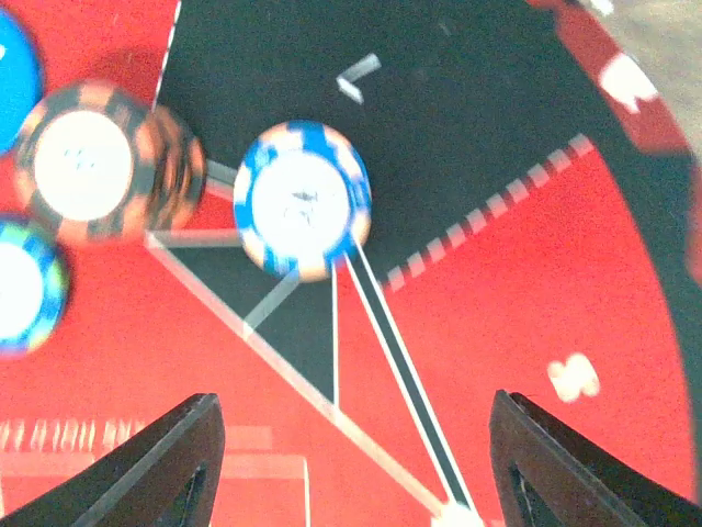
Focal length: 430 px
Set the gripper width for the chip @ <301, 186>: how wide is it in centimetres? Answer in a sentence.
Answer: It's about 4.0 cm across.
I want to know how far the chip @ <301, 186> is from the camera. In centimetres, please. Tell me briefly.
Answer: Close to 12.3 cm.
